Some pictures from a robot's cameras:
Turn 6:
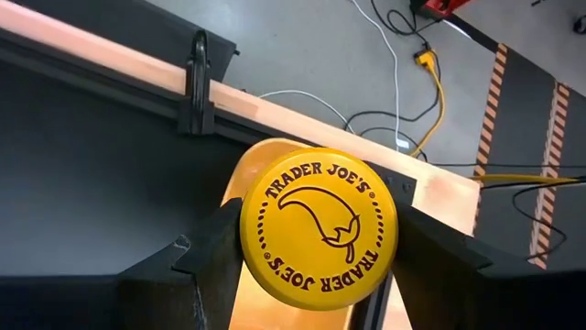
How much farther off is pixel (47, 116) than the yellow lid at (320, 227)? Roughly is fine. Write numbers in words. Twelve centimetres
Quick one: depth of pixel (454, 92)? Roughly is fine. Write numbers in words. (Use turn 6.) One hundred forty-six centimetres
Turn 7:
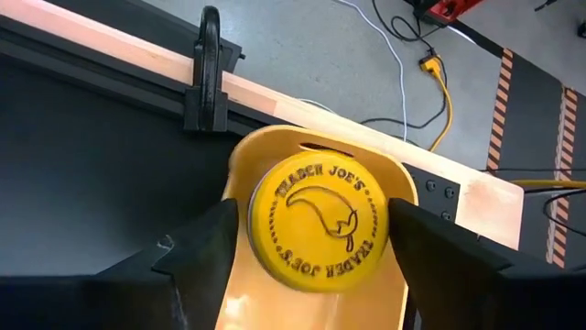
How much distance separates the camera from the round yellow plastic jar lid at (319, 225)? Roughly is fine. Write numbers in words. Ten centimetres
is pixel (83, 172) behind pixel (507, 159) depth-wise No
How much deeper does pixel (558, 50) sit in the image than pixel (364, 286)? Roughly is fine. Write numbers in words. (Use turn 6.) One hundred sixty-eight centimetres
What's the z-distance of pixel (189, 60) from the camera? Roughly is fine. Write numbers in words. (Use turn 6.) Twenty-two centimetres
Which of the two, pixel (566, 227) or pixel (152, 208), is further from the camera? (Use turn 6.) Pixel (566, 227)
